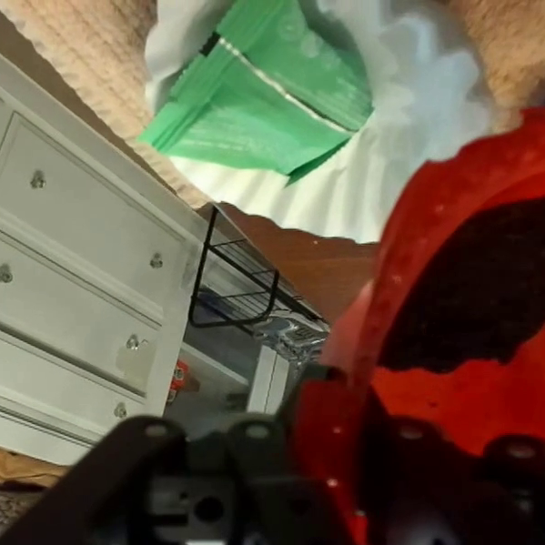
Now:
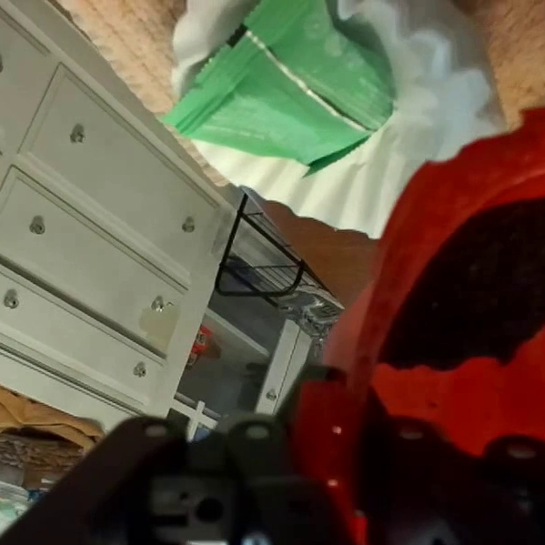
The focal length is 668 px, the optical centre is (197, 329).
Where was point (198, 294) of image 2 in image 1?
[173, 329]
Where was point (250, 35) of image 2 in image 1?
[223, 42]
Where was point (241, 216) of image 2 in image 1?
[208, 248]
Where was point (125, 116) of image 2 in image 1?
[83, 158]
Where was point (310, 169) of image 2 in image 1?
[290, 179]
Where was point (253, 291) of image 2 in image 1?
[227, 321]
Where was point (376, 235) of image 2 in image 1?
[364, 239]
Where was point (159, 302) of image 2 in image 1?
[134, 340]
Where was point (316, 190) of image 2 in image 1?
[298, 200]
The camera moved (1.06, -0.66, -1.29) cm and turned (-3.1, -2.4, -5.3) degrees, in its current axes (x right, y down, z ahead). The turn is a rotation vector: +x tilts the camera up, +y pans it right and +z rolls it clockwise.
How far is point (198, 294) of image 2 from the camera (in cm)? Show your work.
Match in image 1: (173, 329)
Lens distortion: small
With the camera's turn undone = (173, 329) rotated by (3.1, 2.4, 5.3) degrees = (203, 292)
Disparity in x = 203 - 198 = 5 px, too small to triangulate
Depth: about 214.9 cm
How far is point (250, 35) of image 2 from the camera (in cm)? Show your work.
Match in image 1: (223, 42)
Lens distortion: small
With the camera's turn undone = (223, 42) rotated by (3.1, 2.4, 5.3) degrees = (281, 2)
Disparity in y = 2 - 35 = -33 px
Pixels from centre = 2 - 329 = -327 px
Depth = (focal length * move down - pixels from centre * move ahead) / disparity = (668 * (-0.66) - (-327) * (-1.29)) / (-33) = (-440.88 - 421.83) / (-33) = -862.71 / (-33) = 26.1 cm
